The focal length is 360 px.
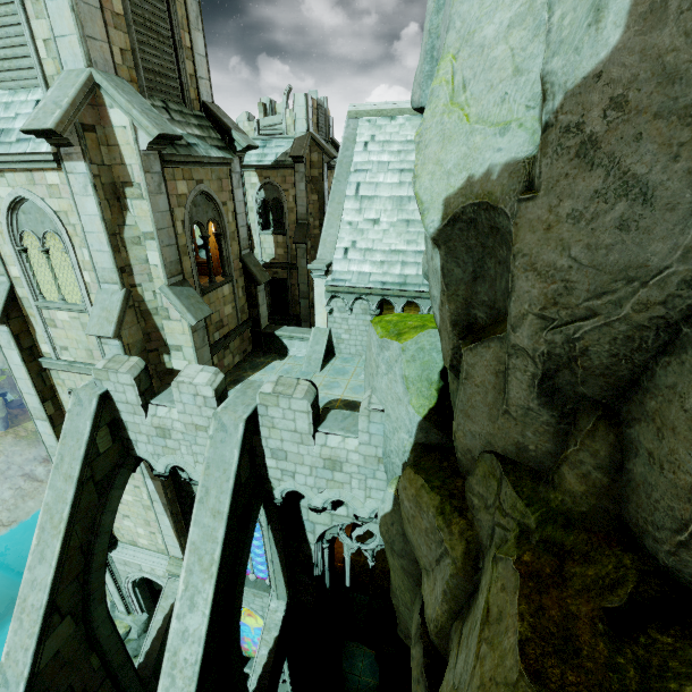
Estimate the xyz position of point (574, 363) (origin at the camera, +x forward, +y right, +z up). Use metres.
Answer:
(3.64, 2.28, -0.17)

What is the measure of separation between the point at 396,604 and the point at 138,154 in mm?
12499

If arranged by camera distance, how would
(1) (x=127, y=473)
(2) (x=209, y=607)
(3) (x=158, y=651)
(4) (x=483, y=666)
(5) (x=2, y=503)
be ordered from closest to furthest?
(4) (x=483, y=666), (2) (x=209, y=607), (1) (x=127, y=473), (3) (x=158, y=651), (5) (x=2, y=503)

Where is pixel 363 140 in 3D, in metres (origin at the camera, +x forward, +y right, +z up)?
(15.35, 0.74, 8.80)

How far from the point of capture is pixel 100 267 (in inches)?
382

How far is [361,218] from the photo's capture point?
561 inches

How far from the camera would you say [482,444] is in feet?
16.7

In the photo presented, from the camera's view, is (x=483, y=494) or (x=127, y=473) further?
(x=127, y=473)

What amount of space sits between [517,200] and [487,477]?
11.4ft

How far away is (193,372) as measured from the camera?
9007 millimetres

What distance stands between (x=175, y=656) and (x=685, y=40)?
38.4 ft

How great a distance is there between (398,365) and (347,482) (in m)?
3.67

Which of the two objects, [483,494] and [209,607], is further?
[209,607]

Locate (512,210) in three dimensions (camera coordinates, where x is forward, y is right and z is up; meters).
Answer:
(3.84, 1.77, 1.45)

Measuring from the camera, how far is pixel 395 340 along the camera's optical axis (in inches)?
272

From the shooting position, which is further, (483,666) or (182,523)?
(182,523)

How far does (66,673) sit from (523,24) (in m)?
16.0

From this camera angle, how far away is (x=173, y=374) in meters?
11.6

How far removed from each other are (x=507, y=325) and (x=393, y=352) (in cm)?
311

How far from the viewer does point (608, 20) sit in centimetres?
259

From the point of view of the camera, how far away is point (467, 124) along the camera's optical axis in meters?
4.40

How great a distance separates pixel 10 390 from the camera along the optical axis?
4836cm

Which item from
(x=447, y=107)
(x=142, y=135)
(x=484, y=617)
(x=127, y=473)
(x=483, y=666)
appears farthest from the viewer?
(x=127, y=473)
